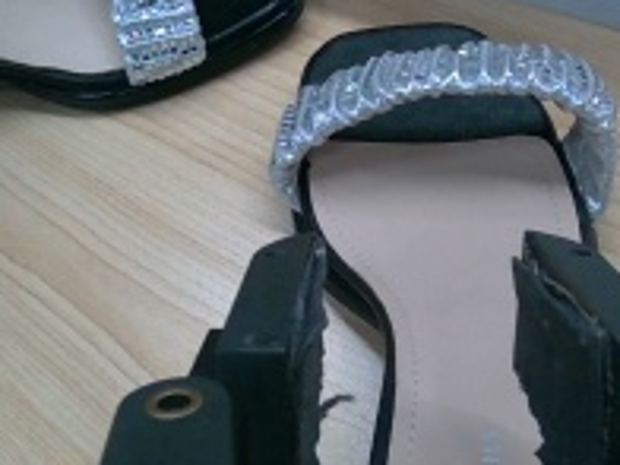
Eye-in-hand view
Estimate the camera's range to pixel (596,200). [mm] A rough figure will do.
From where the picture was taken, pixel (596,200) is about 187mm away.
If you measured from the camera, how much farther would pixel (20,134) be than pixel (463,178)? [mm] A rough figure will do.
The front-to-back separation from pixel (463,178) back to pixel (20,134) is 83mm.
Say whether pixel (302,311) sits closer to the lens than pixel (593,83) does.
Yes.
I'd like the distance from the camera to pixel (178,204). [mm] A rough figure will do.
From the lens, pixel (178,204) is about 243mm away.
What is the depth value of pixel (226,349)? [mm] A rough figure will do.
From where the picture was taken, pixel (226,349) is about 75mm away.
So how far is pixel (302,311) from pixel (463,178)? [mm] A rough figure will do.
The real-world distance between pixel (302,311) and pixel (463,178) is approximately 128mm.
